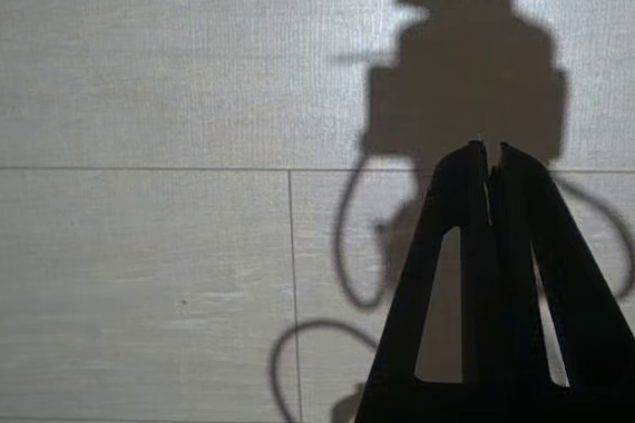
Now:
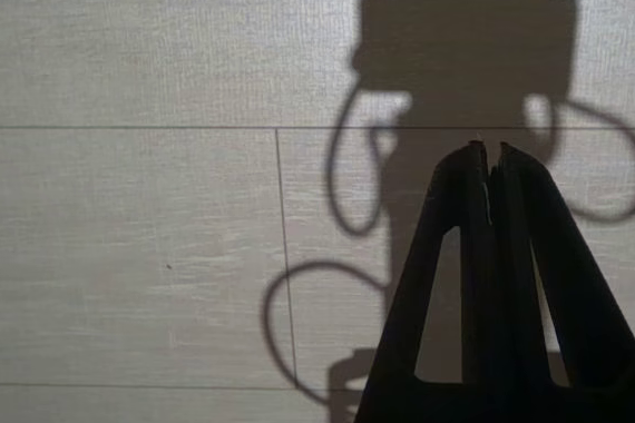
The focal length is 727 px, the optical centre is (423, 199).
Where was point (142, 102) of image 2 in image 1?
[166, 146]
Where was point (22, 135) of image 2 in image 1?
[55, 175]
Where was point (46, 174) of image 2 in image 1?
[74, 212]
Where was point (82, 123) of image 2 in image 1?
[111, 164]
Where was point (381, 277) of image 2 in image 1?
[384, 312]
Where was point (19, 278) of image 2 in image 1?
[41, 312]
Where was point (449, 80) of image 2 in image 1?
[448, 126]
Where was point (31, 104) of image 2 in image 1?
[65, 146]
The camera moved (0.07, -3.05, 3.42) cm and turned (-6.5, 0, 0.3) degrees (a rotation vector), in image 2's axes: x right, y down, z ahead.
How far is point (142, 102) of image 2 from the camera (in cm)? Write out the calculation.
Same point in image 1: (166, 146)
Lens distortion: small
Corrected for the turn = (166, 146) rotated by (6.5, 0, -0.3) degrees = (162, 63)
Shift in y = 63 - 102 = -39 px
Pixels from centre = 63 - 199 = -136 px
Depth = (focal length * move down - pixels from centre * move ahead) / shift = (727 * (-3.05) - (-136) * 3.42) / (-39) = (-2217.35 - (-465.12)) / (-39) = -1752.23 / (-39) = 44.9 cm
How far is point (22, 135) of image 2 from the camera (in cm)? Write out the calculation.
Same point in image 1: (55, 175)
Lens distortion: small
Corrected for the turn = (55, 175) rotated by (6.5, 0, -0.3) degrees = (51, 94)
Shift in y = 94 - 135 = -41 px
Pixels from centre = 94 - 199 = -105 px
Depth = (focal length * move down - pixels from centre * move ahead) / shift = (727 * (-3.05) - (-105) * 3.42) / (-41) = (-2217.35 - (-359.1)) / (-41) = -1858.25 / (-41) = 45.3 cm
